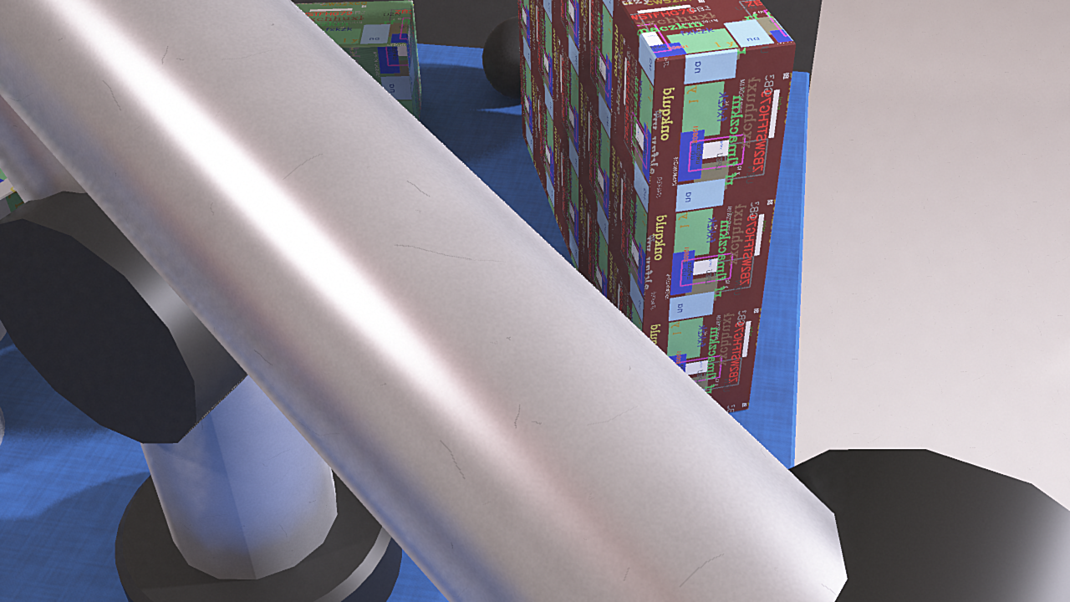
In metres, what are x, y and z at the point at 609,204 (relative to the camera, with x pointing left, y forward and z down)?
(-0.035, 0.560, -0.046)

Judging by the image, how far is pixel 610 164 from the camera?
546 millimetres

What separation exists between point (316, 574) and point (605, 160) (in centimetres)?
22.9

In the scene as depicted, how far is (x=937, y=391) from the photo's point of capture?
1.75m

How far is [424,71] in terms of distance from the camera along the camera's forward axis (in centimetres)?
85.4

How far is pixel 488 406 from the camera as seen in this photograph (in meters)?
0.22

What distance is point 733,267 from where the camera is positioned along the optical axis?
1.709 ft

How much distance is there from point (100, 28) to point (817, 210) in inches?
76.88

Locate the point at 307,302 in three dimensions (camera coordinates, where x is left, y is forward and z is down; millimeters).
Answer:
(45, 234, 0)

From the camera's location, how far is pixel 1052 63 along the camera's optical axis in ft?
8.22

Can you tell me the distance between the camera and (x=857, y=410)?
5.661 ft

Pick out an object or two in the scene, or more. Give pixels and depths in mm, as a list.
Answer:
- box (664, 163): 478 mm

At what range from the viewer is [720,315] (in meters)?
0.54

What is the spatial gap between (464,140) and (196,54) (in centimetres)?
53.1

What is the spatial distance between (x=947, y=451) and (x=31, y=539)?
54.73 inches

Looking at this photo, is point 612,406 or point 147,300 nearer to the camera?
point 612,406

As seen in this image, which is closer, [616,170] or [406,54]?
[616,170]

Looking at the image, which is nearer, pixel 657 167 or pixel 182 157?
pixel 182 157
